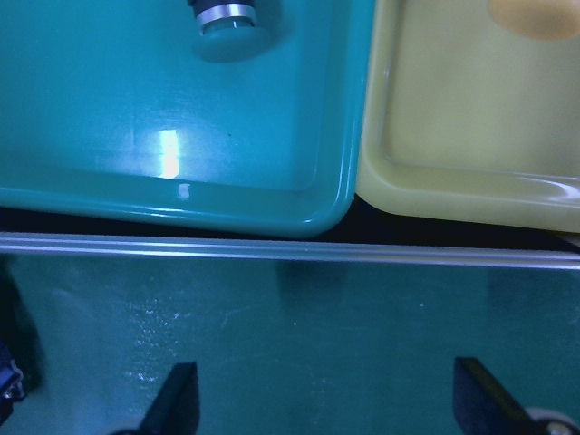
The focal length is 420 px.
the spot at (316, 220) vs the spot at (468, 301) nearer: spot at (468, 301)
viewer distance to the spot at (508, 351) (inches): 7.2
distance camera to the spot at (4, 120) (inches): 9.7
camera range to the spot at (63, 377) (inches): 8.0
viewer distance to the spot at (562, 282) (inches): 6.9
